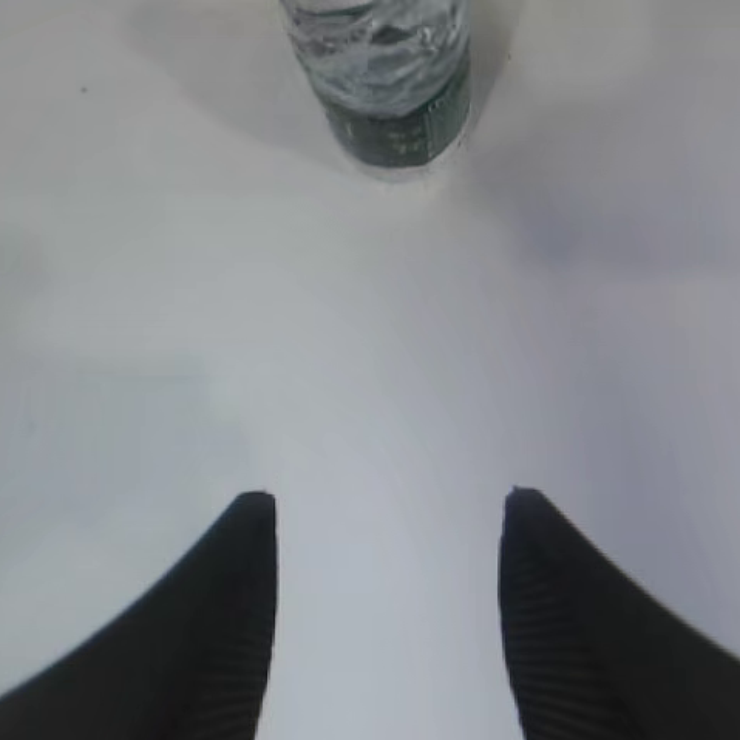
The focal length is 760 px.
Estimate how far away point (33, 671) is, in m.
0.334
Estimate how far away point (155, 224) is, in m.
0.351
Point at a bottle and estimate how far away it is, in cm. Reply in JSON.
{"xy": [386, 78], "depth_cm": 23.6}
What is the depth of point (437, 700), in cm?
30.9
